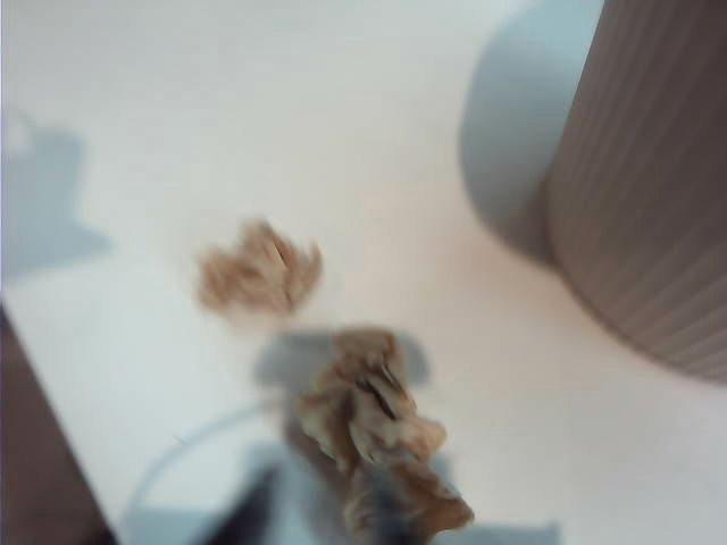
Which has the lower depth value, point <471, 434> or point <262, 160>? point <471, 434>
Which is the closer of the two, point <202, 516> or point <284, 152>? point <202, 516>
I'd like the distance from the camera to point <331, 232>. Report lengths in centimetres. 31.0 centimetres
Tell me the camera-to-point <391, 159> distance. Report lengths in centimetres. 33.5 centimetres
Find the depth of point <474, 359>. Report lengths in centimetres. 26.8 centimetres
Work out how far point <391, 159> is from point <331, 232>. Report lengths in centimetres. 6.7 centimetres
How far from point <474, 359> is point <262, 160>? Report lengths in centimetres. 18.6 centimetres
